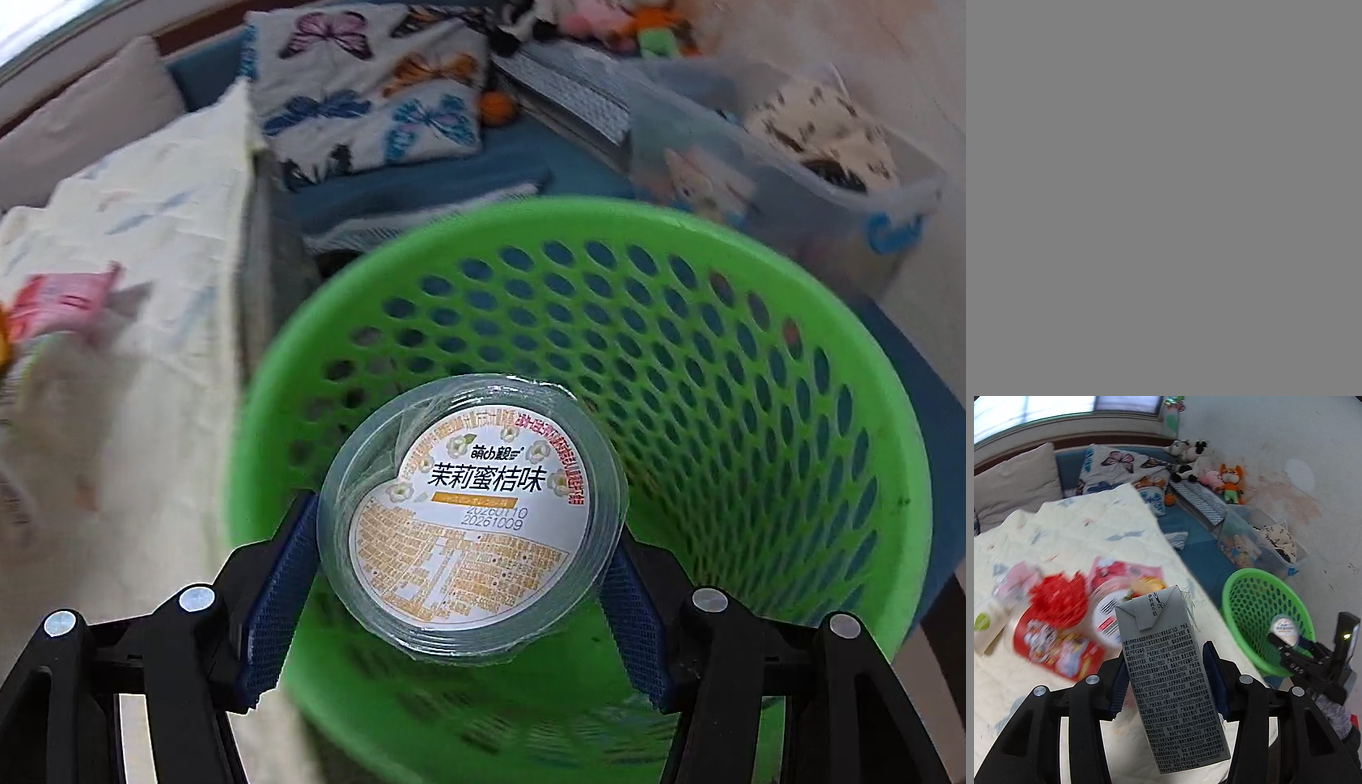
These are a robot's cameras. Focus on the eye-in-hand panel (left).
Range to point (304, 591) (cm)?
About 9.8 cm
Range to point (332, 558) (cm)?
About 10.4 cm
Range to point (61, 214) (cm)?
About 36.6 cm
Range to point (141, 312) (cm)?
About 23.6 cm
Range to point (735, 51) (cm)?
About 65.1 cm
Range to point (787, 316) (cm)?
About 20.7 cm
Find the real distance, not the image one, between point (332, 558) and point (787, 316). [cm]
About 22.1 cm
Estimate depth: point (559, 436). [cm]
About 11.3 cm
